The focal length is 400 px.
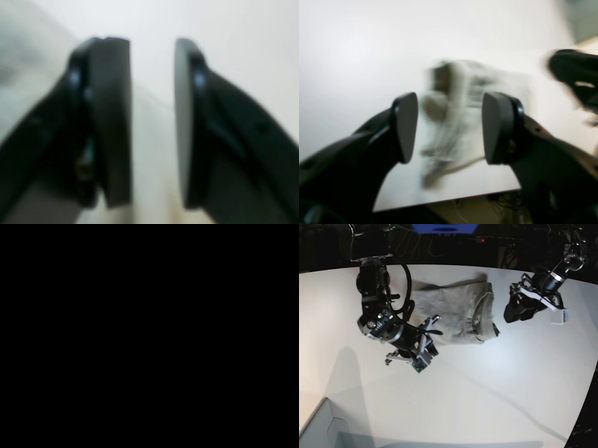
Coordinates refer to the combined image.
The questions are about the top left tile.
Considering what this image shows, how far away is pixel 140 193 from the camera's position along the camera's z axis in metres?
0.21

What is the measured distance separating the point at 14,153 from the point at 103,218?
13.5 cm

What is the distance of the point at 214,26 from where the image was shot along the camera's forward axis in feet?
0.75

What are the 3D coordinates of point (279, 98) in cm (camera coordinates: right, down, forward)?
(7.3, -0.8, 22.6)

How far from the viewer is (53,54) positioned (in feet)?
0.63

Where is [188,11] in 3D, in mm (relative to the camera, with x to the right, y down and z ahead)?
(22, -58, 229)

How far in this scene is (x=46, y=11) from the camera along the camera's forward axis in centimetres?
22.0

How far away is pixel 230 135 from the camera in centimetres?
8.3

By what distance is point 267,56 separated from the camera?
22.9 cm

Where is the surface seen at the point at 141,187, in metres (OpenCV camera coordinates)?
(-0.004, 0.039, 0.209)

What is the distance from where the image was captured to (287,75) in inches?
9.00

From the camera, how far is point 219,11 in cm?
23.1

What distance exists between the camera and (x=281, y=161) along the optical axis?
7.3 centimetres
